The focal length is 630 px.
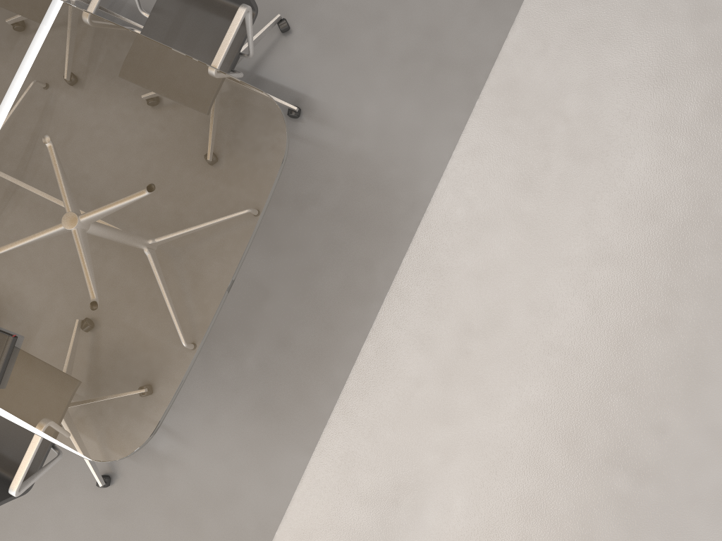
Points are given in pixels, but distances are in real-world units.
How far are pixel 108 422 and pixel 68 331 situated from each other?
0.33 metres

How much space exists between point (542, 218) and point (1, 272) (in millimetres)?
2030

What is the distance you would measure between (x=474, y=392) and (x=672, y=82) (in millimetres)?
1507

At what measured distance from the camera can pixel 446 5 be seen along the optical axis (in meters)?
2.74

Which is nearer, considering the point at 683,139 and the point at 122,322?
the point at 122,322

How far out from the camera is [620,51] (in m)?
2.61

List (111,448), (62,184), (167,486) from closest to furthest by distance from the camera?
(111,448)
(62,184)
(167,486)

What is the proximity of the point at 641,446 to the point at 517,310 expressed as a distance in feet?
2.30

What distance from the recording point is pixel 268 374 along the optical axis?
267 centimetres

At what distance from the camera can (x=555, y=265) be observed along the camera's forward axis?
2551mm

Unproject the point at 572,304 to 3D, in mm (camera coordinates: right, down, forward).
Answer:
(855, 138, 2523)

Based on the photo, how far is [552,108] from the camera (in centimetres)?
262

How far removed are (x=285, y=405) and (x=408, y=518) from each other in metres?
0.68

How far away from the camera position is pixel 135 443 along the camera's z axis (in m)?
1.98

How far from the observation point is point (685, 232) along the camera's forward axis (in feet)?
8.17

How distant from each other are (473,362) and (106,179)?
1.55 meters

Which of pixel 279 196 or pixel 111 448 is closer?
pixel 111 448

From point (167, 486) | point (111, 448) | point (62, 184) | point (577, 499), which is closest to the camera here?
point (111, 448)

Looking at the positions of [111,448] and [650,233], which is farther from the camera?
[650,233]

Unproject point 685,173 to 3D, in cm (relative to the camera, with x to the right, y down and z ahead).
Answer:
(131, -39, 251)

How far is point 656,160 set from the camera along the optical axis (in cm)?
254

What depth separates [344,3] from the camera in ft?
9.22

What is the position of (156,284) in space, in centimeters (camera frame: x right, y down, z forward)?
(-66, 5, 203)
